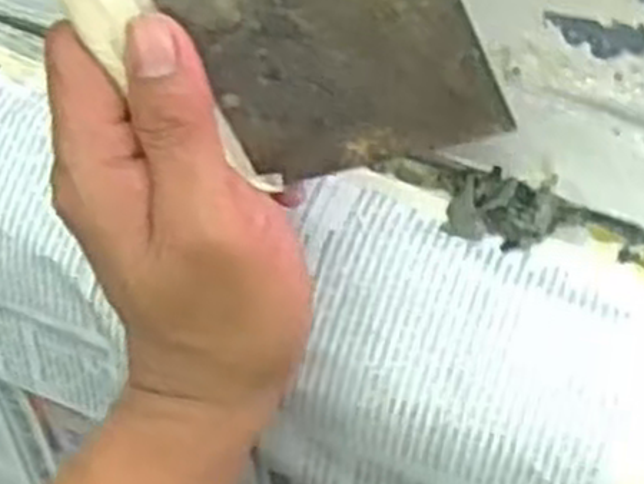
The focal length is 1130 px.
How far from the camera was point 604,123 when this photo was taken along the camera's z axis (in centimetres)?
38.7

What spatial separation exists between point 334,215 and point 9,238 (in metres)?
0.123

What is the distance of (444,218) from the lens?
1.300ft

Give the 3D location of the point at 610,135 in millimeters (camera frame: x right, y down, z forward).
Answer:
(100, -37, 386)

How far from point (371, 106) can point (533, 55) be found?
0.262 ft

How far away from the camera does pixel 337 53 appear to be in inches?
13.27

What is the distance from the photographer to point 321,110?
346 mm

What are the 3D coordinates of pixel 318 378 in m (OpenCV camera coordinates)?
(-0.001, 0.047, 0.393)

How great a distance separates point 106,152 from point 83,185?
1.1cm

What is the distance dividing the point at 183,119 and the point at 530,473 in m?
0.167

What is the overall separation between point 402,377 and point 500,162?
0.080 metres

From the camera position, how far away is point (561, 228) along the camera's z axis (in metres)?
0.389

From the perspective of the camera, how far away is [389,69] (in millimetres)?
343

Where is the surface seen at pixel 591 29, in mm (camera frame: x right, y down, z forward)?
(96, -75, 394)

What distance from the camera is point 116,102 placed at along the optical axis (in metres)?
0.320

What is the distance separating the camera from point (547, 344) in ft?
1.217

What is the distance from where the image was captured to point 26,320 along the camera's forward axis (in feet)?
1.478

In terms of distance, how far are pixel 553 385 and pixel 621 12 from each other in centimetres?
13.4
